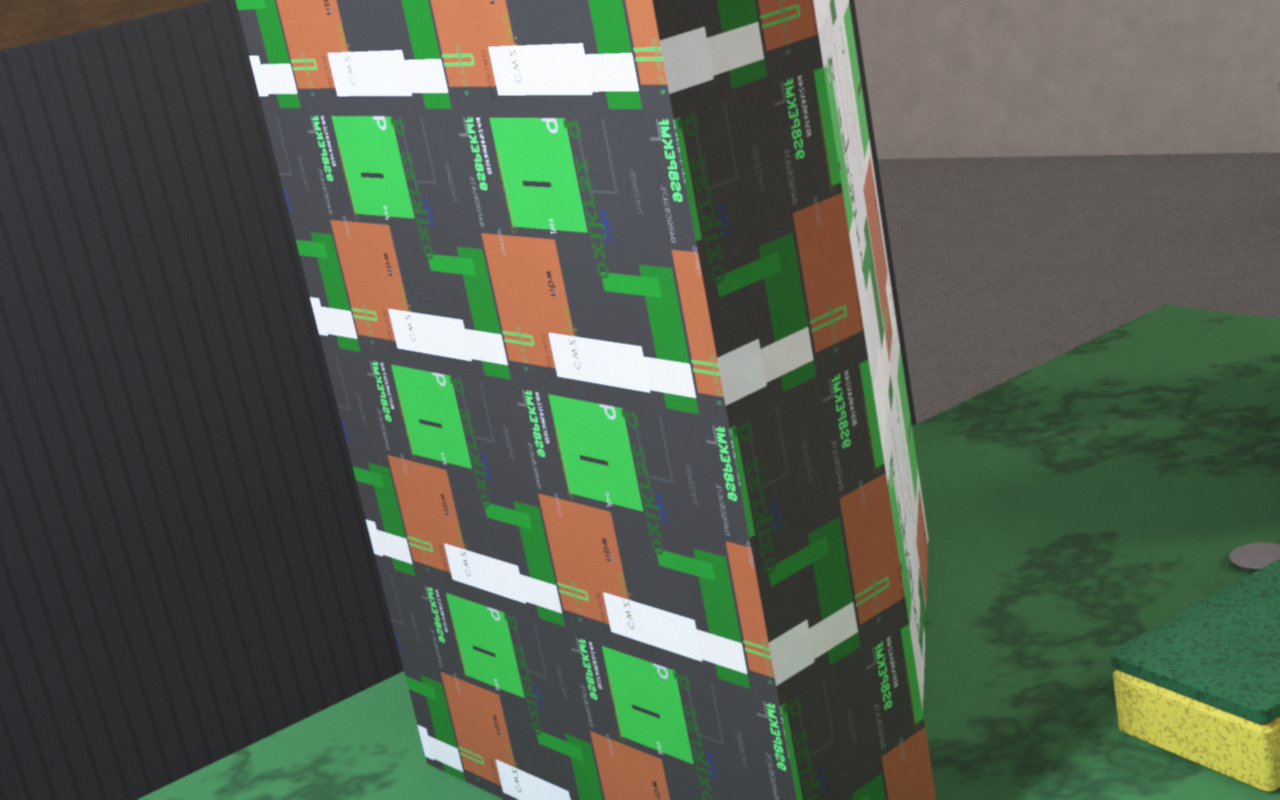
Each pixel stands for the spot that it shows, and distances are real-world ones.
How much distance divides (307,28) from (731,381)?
17.4 cm

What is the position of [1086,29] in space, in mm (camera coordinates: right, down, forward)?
(1062, -882, 4396)

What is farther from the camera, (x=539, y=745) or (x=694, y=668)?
(x=539, y=745)

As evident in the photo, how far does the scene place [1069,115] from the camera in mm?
4506

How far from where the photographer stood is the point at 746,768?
0.49m

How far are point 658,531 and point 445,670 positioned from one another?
5.65 inches

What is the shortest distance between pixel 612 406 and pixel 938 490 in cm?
32.7

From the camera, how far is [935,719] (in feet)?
1.96

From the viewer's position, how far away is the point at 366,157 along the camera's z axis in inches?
20.72

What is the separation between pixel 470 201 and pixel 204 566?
17.25 inches

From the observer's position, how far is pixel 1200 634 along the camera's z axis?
0.56 m

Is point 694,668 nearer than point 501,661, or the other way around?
point 694,668

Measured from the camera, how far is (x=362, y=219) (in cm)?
54.0

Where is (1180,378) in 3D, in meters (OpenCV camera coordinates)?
(0.248, -0.010, 0.848)

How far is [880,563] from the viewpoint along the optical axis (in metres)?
0.49

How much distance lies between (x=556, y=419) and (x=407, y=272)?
0.224 feet

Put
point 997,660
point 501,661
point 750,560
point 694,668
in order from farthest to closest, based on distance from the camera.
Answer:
1. point 997,660
2. point 501,661
3. point 694,668
4. point 750,560

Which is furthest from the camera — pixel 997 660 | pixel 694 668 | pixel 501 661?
pixel 997 660

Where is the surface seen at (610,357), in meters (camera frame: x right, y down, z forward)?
(-0.008, -0.011, 0.473)

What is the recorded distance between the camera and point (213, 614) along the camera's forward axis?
88.7 cm

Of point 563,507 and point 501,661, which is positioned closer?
point 563,507

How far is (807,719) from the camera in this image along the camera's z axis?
1.569 feet

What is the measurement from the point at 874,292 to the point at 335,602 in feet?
1.34
